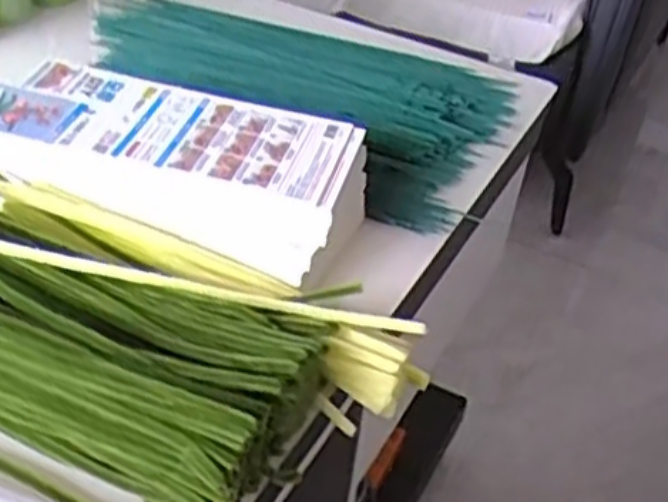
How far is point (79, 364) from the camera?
0.477m

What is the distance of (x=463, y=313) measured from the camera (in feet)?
4.509

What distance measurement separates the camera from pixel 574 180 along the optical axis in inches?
65.95

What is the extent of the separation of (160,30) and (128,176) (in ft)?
1.052

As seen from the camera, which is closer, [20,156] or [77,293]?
[77,293]

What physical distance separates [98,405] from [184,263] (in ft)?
0.528

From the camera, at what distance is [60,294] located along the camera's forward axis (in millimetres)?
540

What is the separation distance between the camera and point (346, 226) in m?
0.718

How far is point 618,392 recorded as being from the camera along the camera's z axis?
4.411ft

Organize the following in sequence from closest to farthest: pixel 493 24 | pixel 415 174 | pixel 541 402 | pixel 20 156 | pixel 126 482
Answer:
pixel 126 482
pixel 20 156
pixel 415 174
pixel 541 402
pixel 493 24

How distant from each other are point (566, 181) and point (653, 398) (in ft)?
1.528

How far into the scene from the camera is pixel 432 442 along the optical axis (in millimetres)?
1175

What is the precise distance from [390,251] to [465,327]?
0.681m

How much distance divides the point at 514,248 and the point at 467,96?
68.3 cm

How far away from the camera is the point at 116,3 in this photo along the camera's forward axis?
3.157 ft

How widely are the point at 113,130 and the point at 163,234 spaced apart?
0.314 feet

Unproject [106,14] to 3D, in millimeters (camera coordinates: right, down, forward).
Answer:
(-232, -240, 932)

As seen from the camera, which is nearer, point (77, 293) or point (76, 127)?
point (77, 293)

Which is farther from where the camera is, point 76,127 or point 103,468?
point 76,127

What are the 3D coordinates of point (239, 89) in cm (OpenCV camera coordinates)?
(-8.4, -14.5, 82.4)

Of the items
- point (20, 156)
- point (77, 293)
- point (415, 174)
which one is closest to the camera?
point (77, 293)

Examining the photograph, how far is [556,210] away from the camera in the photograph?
1.655 m

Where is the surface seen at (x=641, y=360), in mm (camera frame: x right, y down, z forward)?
(455, 161, 1375)
